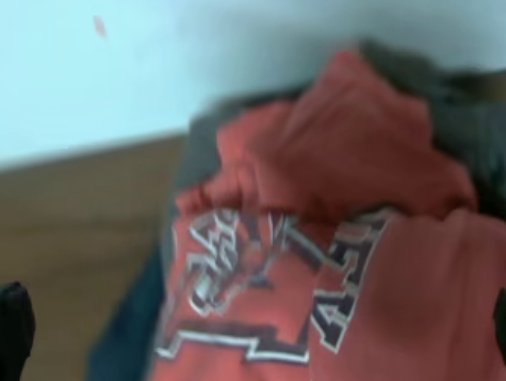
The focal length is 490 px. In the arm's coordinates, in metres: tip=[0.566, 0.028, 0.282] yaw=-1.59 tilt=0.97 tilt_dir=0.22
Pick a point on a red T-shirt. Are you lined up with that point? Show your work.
Red T-shirt: at (361, 236)
Where the gripper would land if lowered straight down: (360, 346)
Error right in the picture: about 0.002 m
Error up in the picture: about 0.047 m
Picture right, in the arm's axes = (cos(yaw), sin(yaw)) = (cos(-1.59), sin(-1.59)) = (-0.019, -1.000)
Picture up, in the arm's axes = (-sin(yaw), cos(yaw)) = (1.000, -0.019)
Move = error right * picture right + error up * picture up = 0.002 * (-0.019, -1.000) + 0.047 * (1.000, -0.019) = (0.047, -0.003) m
Goal = tip + move = (0.566, 0.028) + (0.047, -0.003) = (0.613, 0.025) m
Distance to move = sqrt(0.047^2 + (-0.003)^2) = 0.047 m
Lined up (within 0.02 m)? 0.047 >= 0.02, so no
